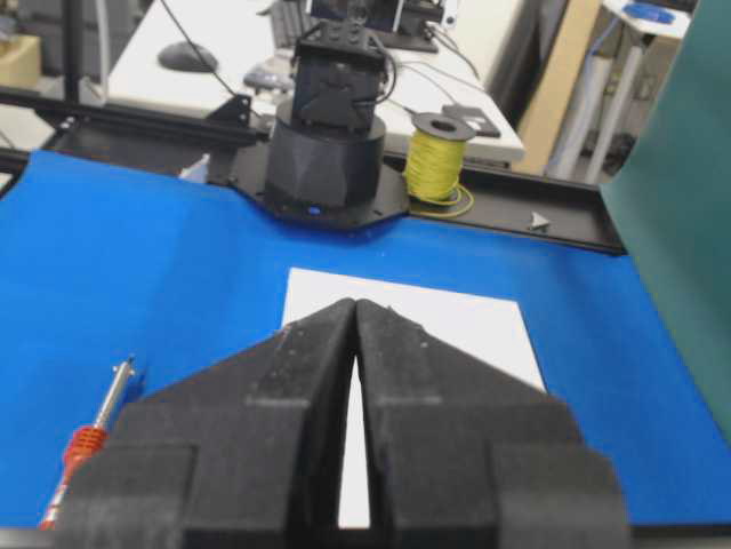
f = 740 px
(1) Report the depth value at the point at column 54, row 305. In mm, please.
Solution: 561 mm
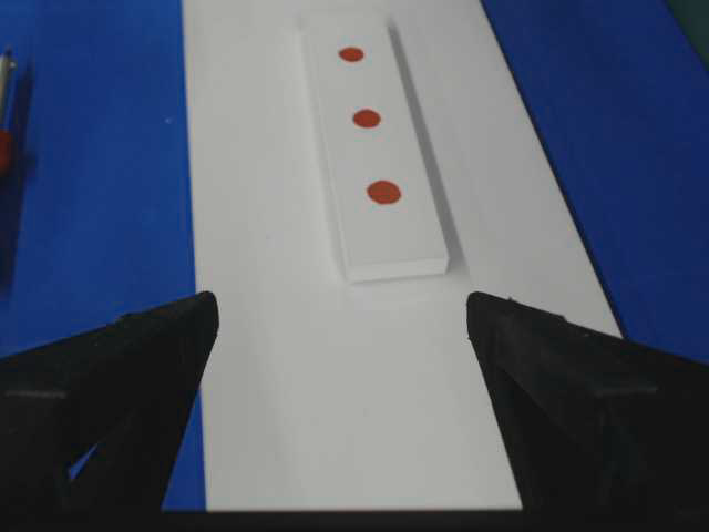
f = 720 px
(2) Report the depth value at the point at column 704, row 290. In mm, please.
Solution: 395 mm
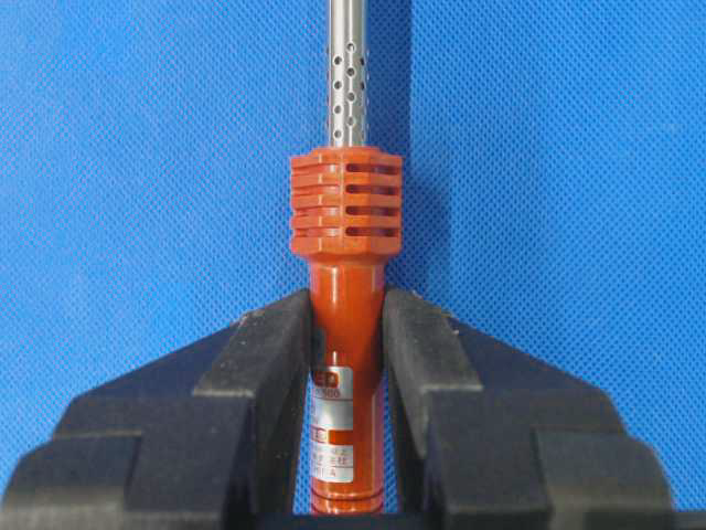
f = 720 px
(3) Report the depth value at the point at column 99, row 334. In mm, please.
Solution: 162 mm
